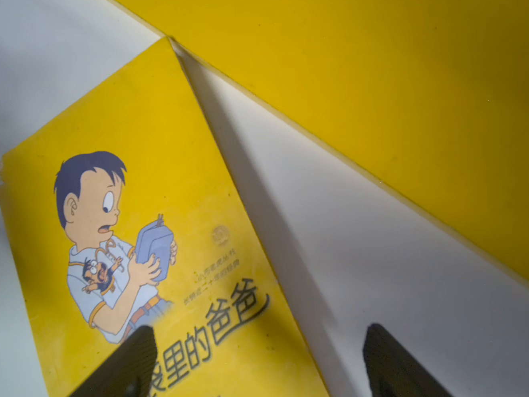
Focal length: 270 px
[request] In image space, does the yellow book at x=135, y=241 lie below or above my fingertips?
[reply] Above.
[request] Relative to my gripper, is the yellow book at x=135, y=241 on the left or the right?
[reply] Left.
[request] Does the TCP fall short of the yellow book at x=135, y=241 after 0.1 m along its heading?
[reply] No.
